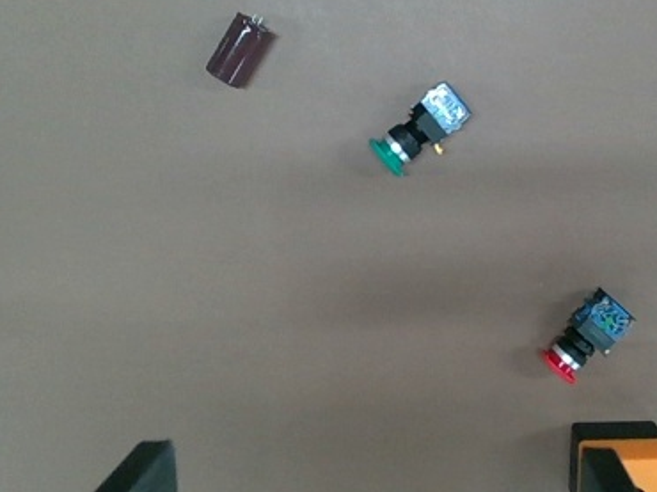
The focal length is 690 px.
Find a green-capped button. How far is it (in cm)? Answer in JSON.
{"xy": [421, 128], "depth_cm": 53.2}
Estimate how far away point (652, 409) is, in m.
0.606
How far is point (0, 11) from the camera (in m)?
0.534
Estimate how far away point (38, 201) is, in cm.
56.4
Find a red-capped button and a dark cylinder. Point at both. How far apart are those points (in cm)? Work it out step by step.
Red-capped button: pixel (585, 336), depth ≈ 56.7 cm
Dark cylinder: pixel (238, 50), depth ≈ 52.0 cm
Difference across the image ≈ 35.4 cm
Depth difference = 56.7 − 52.0 = 4.7 cm
Distance = √(difference across the image² + depth difference²) = √(35.4² + 4.7²) = 35.7 cm
